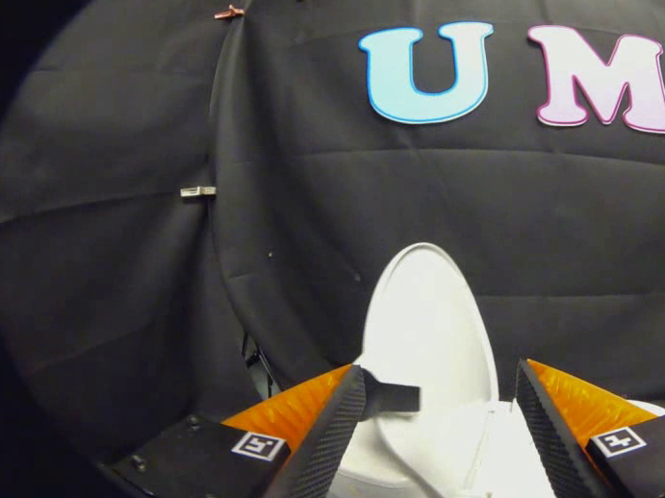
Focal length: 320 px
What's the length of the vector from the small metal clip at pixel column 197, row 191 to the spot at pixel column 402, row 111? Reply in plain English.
My estimate is 649 millimetres.

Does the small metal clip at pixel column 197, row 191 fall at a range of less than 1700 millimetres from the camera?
yes

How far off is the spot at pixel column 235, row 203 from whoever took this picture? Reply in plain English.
925 millimetres from the camera.

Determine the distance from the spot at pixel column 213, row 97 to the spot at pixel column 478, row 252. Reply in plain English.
Somewhere around 972 millimetres.

